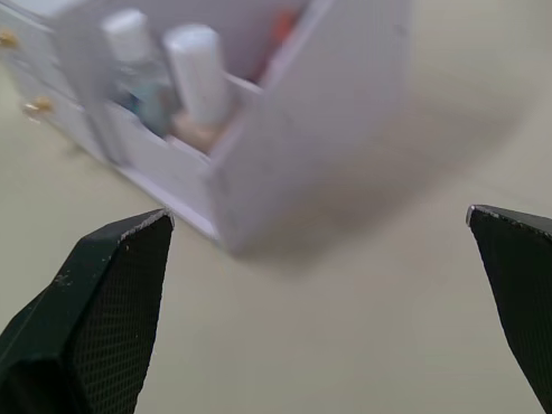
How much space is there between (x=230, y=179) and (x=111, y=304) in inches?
6.52

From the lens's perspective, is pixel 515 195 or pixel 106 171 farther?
pixel 106 171

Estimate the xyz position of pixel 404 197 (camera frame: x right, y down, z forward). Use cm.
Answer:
(8.2, -0.6, 28.0)

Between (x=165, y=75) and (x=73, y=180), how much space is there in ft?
0.43

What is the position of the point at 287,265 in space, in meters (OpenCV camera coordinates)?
(0.006, 0.033, 0.253)

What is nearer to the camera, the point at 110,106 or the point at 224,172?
the point at 224,172

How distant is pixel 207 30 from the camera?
0.20 meters

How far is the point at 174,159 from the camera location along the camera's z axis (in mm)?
246

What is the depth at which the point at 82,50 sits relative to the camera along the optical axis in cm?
25.3

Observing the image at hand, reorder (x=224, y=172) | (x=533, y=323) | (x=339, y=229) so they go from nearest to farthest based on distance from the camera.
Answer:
(x=533, y=323) < (x=224, y=172) < (x=339, y=229)

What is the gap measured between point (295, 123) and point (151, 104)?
0.09 m

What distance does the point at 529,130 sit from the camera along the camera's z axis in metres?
0.31

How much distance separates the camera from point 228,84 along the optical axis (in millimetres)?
218

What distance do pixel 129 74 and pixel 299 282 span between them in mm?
151

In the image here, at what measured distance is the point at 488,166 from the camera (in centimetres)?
29.2

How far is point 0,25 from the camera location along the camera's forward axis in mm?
289

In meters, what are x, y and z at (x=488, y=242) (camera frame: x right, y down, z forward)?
(0.045, 0.008, 0.093)

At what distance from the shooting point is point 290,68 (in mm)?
224

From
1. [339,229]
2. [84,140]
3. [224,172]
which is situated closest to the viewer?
[224,172]

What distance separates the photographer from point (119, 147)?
0.976 ft

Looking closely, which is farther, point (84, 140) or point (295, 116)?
point (84, 140)

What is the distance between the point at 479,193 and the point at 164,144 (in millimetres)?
196

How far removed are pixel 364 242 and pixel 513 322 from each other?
0.17 m
